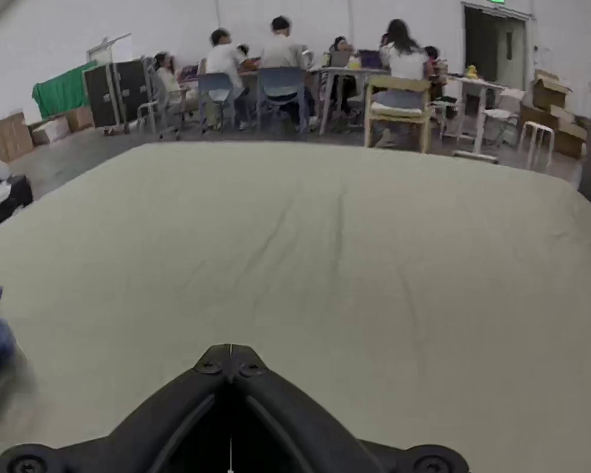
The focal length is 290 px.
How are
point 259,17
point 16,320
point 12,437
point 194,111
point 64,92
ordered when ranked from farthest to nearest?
point 64,92 → point 259,17 → point 194,111 → point 16,320 → point 12,437

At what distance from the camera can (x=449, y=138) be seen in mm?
3361

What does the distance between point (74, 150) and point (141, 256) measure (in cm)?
503.2

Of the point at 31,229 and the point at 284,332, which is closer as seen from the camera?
the point at 284,332

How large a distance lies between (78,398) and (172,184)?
2.240ft

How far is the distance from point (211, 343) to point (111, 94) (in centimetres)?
524.8

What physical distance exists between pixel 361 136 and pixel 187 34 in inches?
183.36

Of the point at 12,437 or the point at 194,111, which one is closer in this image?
the point at 12,437

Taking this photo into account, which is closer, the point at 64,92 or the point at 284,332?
the point at 284,332

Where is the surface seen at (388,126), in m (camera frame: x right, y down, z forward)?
(1.041, -1.152, 2.977)

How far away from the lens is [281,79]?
2544 mm

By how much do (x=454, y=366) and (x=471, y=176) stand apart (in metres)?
0.733

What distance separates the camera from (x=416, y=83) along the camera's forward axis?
6.831ft

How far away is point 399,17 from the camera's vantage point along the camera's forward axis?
4.184 meters

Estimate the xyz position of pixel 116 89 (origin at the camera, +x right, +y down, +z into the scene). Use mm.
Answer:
(-2929, -2538, 3919)

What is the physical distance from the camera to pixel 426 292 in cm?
43.7

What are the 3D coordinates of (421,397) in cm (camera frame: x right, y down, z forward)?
(15.4, 18.2, 29.4)

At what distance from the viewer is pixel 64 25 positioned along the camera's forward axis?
4954 mm

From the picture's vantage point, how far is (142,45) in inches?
206.49

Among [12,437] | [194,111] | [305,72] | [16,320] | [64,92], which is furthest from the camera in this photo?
[64,92]

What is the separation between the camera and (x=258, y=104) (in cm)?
277.8

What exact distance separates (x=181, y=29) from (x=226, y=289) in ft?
22.177

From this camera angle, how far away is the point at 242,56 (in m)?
2.880
